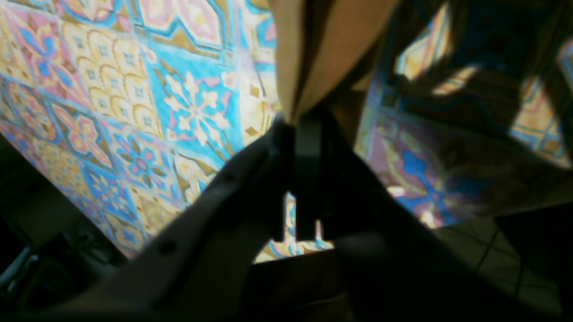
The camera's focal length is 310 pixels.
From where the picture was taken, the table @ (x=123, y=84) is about 0.27 m away.
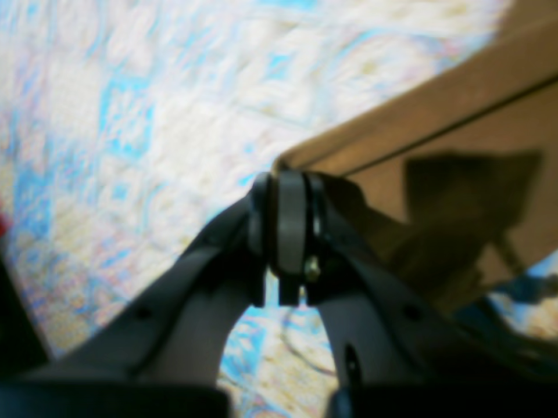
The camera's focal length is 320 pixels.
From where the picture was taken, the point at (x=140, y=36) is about 0.33 m away.
